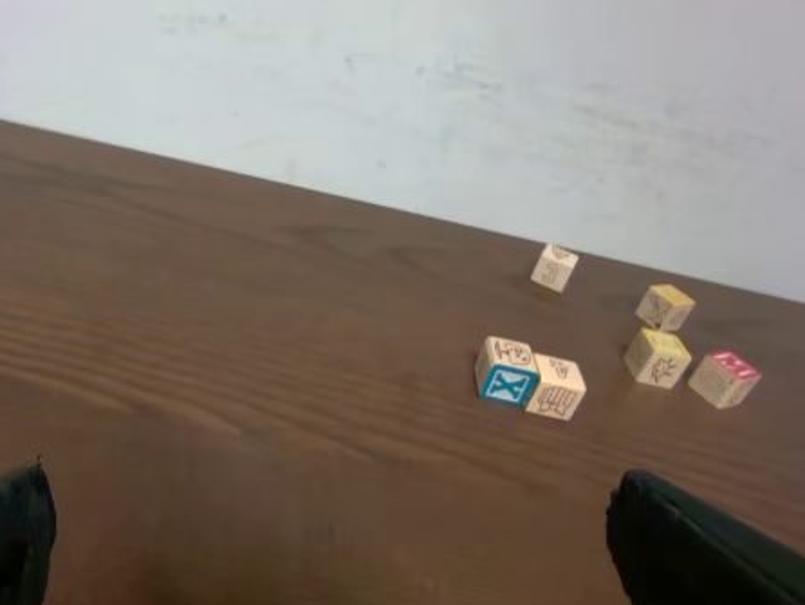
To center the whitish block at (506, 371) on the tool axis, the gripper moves 11.0 centimeters to the right and 13.7 centimeters down.
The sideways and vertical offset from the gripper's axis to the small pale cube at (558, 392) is 14.3 centimeters to the right and 14.9 centimeters down.
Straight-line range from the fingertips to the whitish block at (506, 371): 30.0 centimeters.
